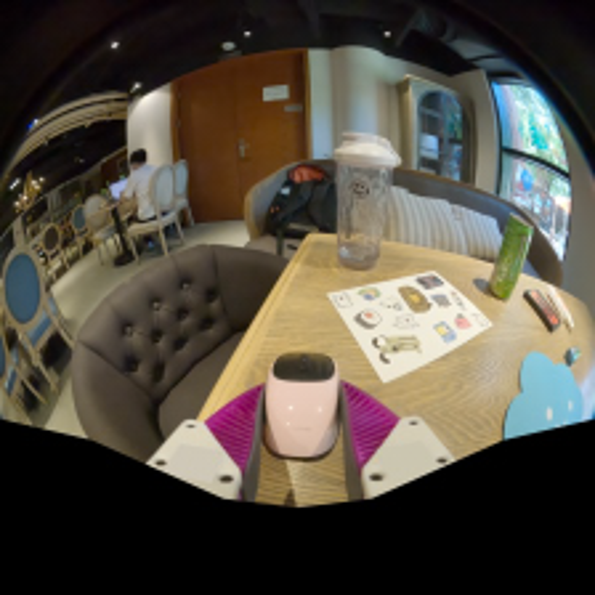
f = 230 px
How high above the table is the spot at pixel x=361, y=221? around 8cm
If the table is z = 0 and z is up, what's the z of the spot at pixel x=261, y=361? around 0cm
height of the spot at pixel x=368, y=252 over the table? around 3cm
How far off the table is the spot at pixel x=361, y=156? around 18cm
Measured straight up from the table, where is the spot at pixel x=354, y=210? around 10cm
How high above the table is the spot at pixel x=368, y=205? around 11cm
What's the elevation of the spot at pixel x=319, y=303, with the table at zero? around 0cm
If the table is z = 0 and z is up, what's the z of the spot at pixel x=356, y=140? around 21cm
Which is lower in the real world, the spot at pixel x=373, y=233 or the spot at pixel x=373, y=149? the spot at pixel x=373, y=233
